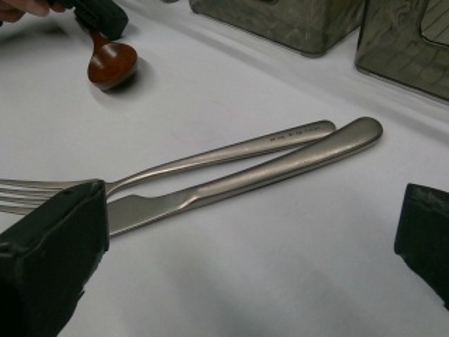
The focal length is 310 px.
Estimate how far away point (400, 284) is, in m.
0.116
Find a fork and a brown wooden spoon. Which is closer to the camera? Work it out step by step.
Fork: pixel (37, 191), depth: about 18.0 cm
Brown wooden spoon: pixel (114, 59), depth: about 22.6 cm
Comparison: 18.0 < 22.6
Answer: fork
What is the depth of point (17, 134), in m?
0.220
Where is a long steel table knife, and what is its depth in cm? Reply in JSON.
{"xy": [133, 211], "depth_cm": 15.6}
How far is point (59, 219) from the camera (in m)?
0.063
